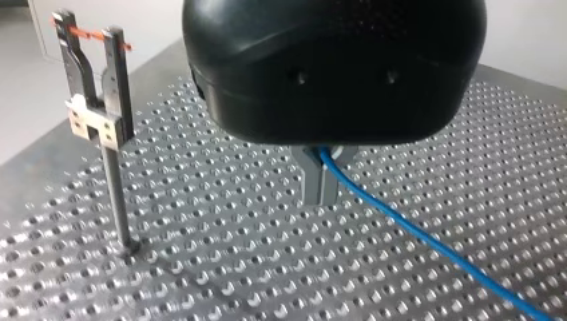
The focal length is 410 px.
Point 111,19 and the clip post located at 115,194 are 137.6 centimetres apart.
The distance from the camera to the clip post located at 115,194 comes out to 25.5 centimetres.
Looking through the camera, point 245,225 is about 33.0 centimetres away.
